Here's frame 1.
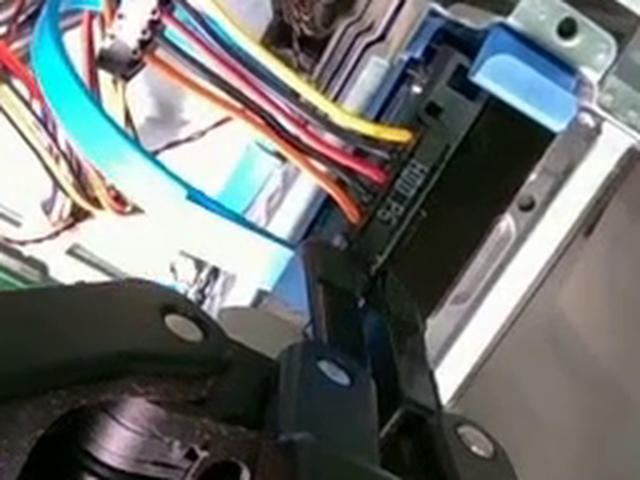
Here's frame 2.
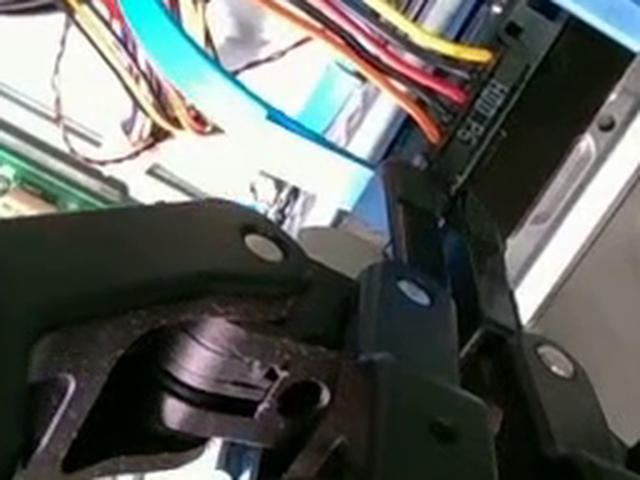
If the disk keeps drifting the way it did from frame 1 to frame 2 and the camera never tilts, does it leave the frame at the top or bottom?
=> top
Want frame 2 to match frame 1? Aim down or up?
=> up
